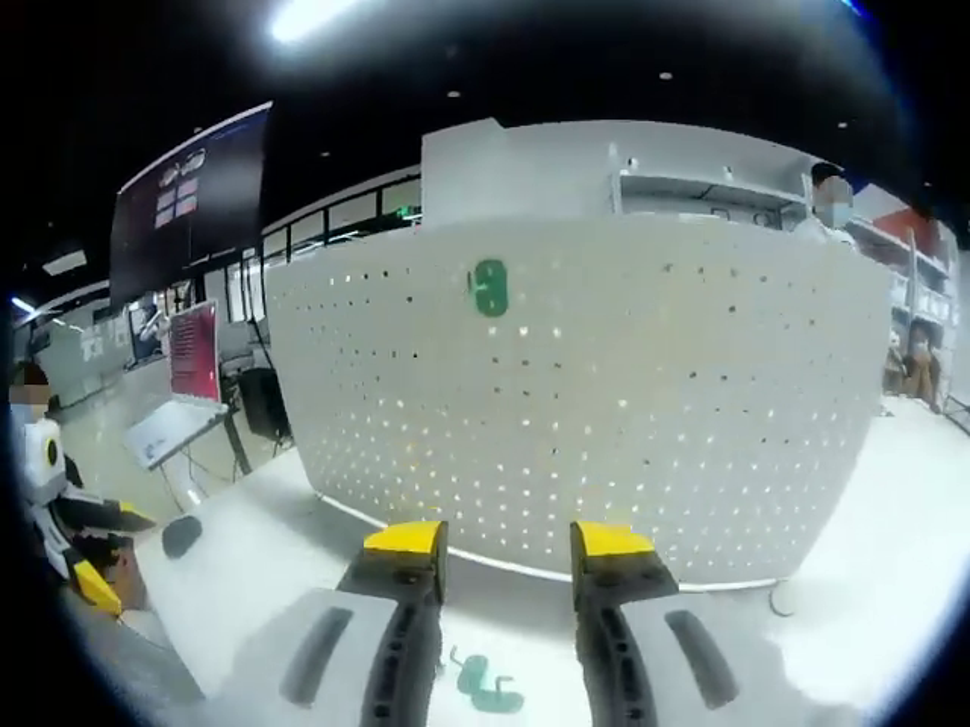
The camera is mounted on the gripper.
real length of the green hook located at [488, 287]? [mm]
45 millimetres
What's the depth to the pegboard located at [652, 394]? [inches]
8.7 inches
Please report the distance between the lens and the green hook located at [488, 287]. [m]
0.239 metres
